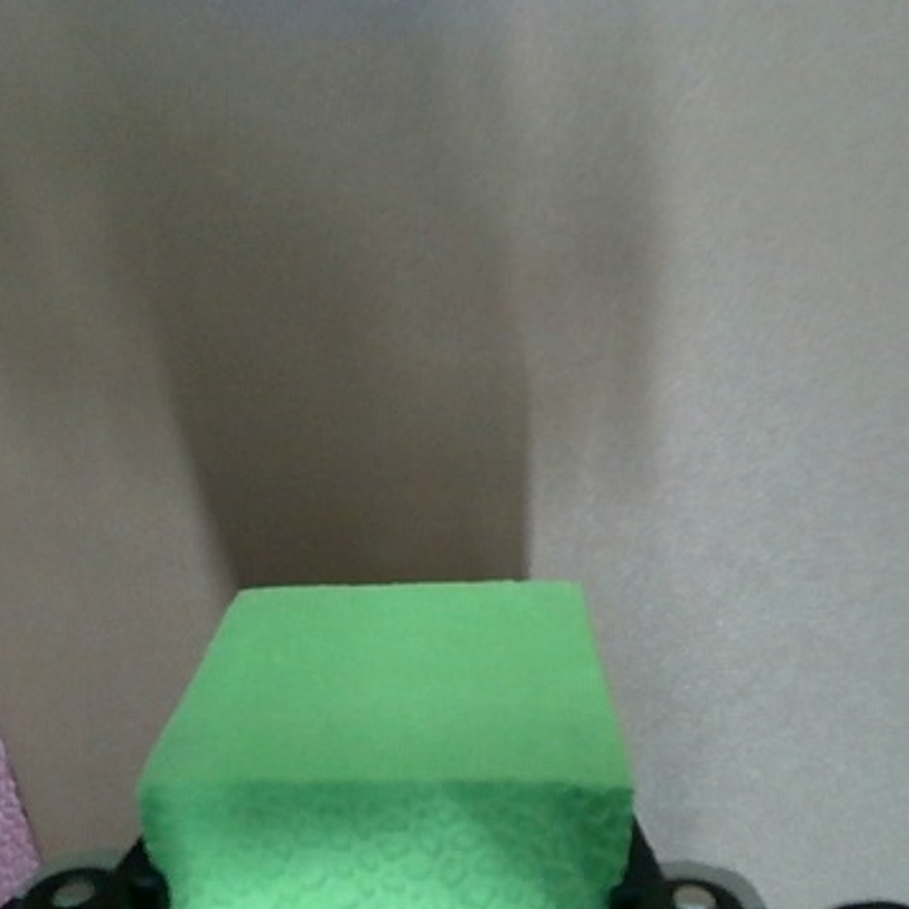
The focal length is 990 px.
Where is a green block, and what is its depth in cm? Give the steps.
Location: (387, 785)
Endpoints: (143, 822), (628, 822)
Span in pixels = 628 - 143 = 485 px
Actual span ≈ 5.8 cm
Distance = focal length · actual span / span in pixels = 990 · 5.8 / 485 = 11.8 cm
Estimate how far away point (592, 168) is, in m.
0.181
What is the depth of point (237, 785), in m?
0.115
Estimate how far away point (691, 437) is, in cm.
19.7
